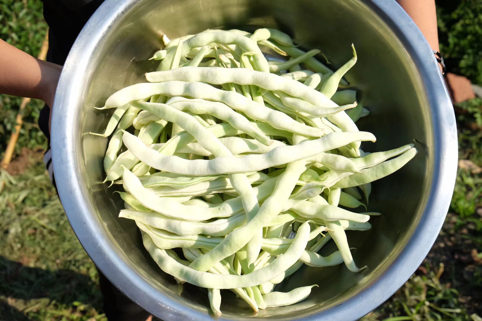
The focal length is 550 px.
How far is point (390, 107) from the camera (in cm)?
52.0
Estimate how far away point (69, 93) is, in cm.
45.0
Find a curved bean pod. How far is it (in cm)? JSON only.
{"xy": [242, 160], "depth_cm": 44.9}
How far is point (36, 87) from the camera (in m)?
0.52
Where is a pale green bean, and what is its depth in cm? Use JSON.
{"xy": [226, 278], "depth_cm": 44.6}
